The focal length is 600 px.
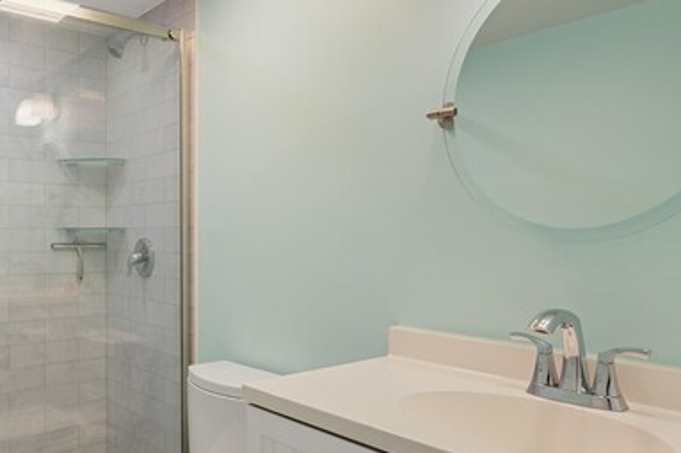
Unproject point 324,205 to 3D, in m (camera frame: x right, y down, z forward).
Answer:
(-0.06, -0.07, 1.84)

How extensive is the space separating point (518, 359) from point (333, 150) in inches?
31.2

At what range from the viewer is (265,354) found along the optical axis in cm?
205

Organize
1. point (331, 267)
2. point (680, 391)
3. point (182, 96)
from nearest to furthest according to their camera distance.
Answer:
point (680, 391) → point (331, 267) → point (182, 96)

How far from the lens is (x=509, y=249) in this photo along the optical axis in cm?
143

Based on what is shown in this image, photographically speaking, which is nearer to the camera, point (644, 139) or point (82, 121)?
point (644, 139)

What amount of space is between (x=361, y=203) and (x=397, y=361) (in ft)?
1.48

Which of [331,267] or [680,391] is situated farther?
[331,267]

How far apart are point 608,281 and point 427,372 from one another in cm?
43

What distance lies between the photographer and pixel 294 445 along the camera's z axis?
45.1 inches

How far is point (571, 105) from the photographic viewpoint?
134cm

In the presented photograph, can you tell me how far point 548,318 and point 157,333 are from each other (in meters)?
1.62

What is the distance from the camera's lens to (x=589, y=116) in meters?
1.32

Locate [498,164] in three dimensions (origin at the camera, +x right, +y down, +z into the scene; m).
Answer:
(0.36, -0.14, 1.44)

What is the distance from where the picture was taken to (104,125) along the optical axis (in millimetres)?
2140

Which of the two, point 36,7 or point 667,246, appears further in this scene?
point 36,7

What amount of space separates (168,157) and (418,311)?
128 centimetres

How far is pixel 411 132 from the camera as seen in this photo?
1612 millimetres

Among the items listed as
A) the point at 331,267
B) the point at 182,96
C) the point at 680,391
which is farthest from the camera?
the point at 182,96

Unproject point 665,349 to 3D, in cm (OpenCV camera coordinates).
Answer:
(60, 23, 122)

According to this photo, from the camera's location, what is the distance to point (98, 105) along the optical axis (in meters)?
2.12

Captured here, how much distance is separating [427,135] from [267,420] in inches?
32.1

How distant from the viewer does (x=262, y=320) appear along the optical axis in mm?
2066
